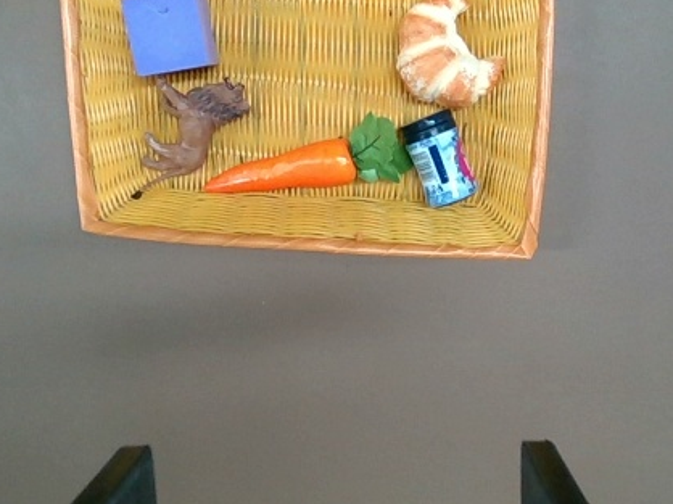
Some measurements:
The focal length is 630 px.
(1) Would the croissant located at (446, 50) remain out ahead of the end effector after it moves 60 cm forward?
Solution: no
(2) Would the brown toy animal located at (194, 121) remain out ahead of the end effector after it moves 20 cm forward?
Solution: yes
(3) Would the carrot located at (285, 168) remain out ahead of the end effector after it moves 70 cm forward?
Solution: no
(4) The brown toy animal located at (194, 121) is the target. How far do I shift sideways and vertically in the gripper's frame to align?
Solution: left: 15.2 cm; up: 10.5 cm
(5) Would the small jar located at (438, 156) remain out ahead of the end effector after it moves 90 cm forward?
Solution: no
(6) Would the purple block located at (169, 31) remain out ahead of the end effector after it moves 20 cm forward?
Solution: yes
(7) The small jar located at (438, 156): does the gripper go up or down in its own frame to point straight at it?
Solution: up
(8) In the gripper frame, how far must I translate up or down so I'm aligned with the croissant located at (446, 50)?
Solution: up: 16.4 cm
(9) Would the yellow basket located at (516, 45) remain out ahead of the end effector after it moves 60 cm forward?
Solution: no
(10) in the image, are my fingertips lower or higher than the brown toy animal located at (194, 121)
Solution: lower
